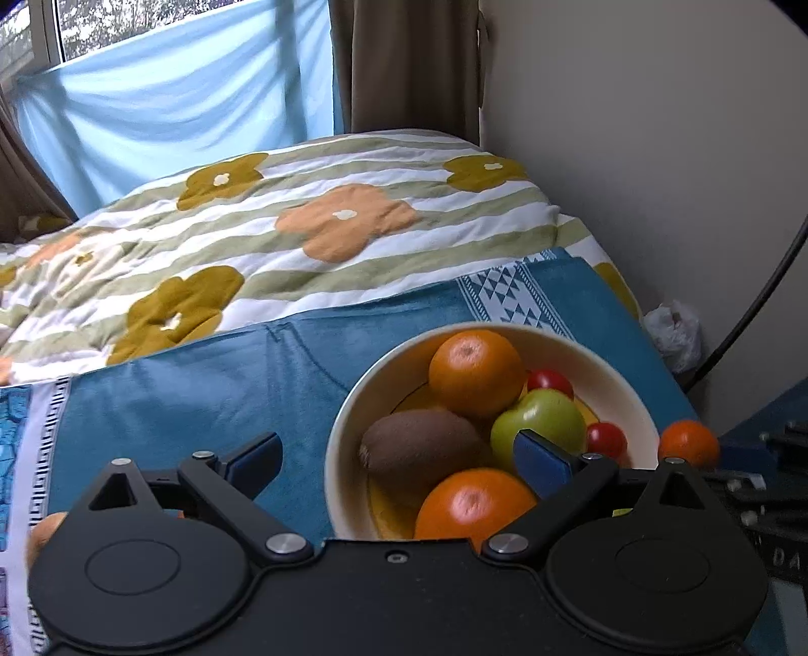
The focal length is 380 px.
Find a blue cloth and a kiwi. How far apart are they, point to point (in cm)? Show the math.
Blue cloth: pixel (240, 78), depth ≈ 102.9 cm
Kiwi: pixel (410, 449), depth ≈ 19.1 cm
Gap in the image plane ≈ 120.5 cm
Depth gap = 102.9 − 19.1 = 83.8 cm
Distance = √(gap in the image plane² + depth gap²) = √(120.5² + 83.8²) = 146.8 cm
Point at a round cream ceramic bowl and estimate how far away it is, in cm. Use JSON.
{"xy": [402, 370], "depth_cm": 24.3}
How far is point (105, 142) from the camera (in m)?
0.956
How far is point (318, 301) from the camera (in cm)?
61.7
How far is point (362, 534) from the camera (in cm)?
17.7
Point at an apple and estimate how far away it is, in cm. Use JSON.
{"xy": [548, 413], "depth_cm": 18.5}
